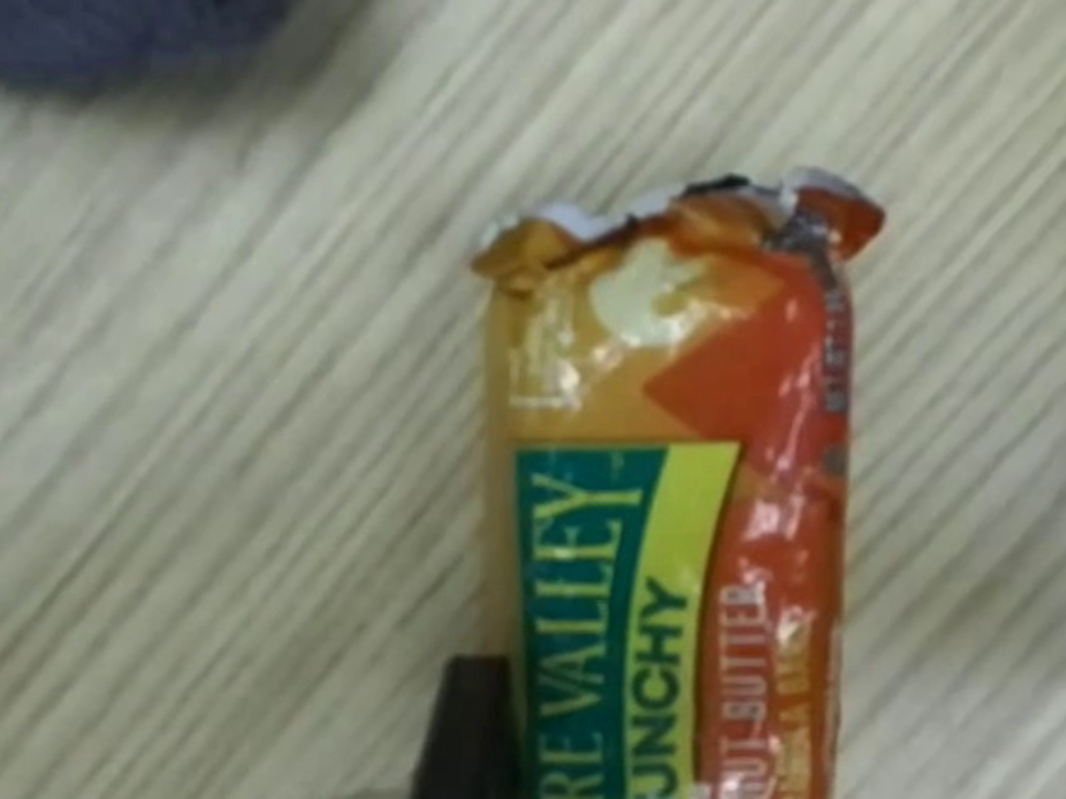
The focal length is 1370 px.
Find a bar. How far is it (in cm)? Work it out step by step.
Position in the image: (667, 601)
Opposite edges: (492, 569), (842, 595)
Apparent size = sqrt((842 - 492)^2 + (595 - 569)^2) = 351 px
True size ≈ 4.0 cm
Depth = focal length * true size / apparent size = 1370 * 4.0 / 351 = 15.6 cm
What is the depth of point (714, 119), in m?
0.170
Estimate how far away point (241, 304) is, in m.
0.168
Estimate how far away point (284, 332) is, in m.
0.169
